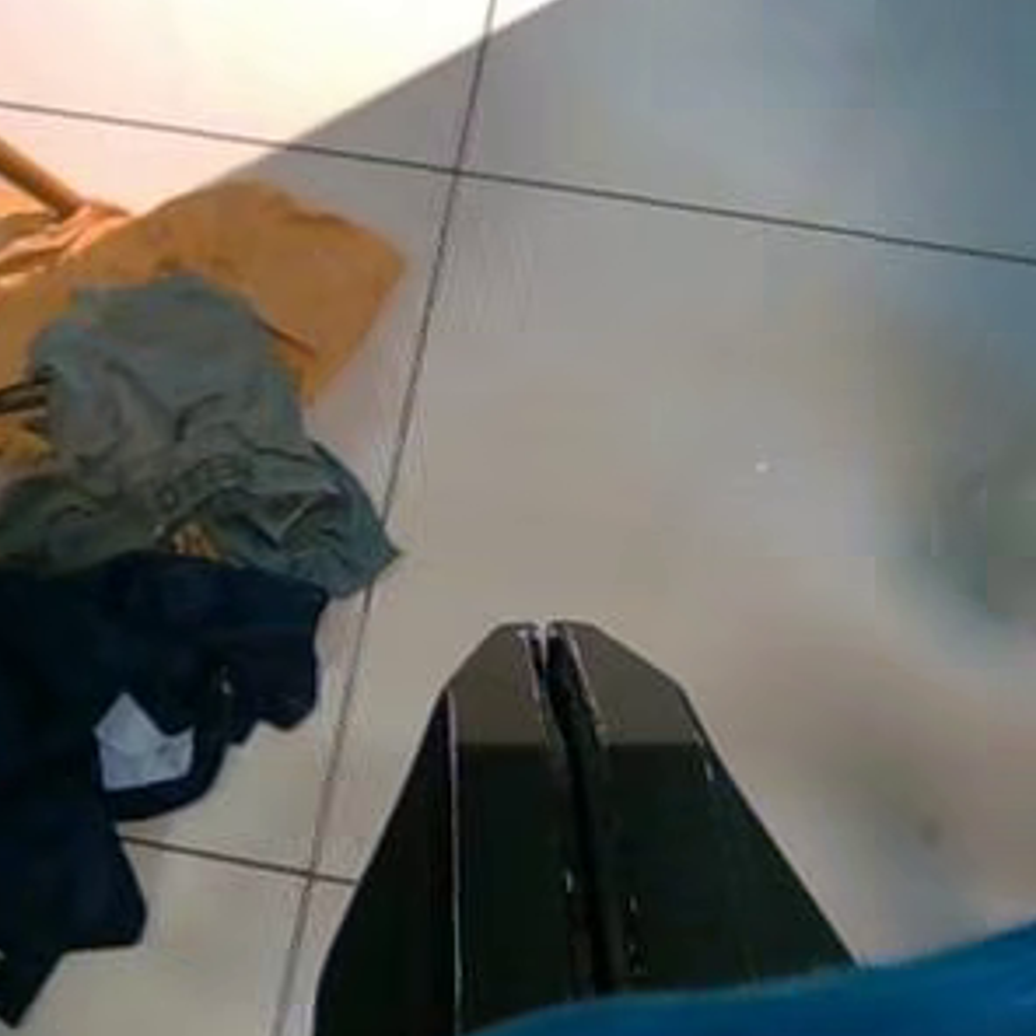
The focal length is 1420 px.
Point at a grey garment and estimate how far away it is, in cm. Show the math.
Location: (173, 411)
Endpoints: (186, 528), (207, 280)
Size in the image = sqrt((207 - 186)**2 + (528 - 280)**2) = 249 px
Real size ~ 18.1 cm
Distance from the camera = focal length * real size / size in the image = 1420 * 18.1 / 249 = 103.2 cm
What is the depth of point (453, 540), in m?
0.981
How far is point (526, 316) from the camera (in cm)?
105.1
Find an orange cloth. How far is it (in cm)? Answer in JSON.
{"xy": [313, 274], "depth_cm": 105.6}
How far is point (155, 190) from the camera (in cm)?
108.7
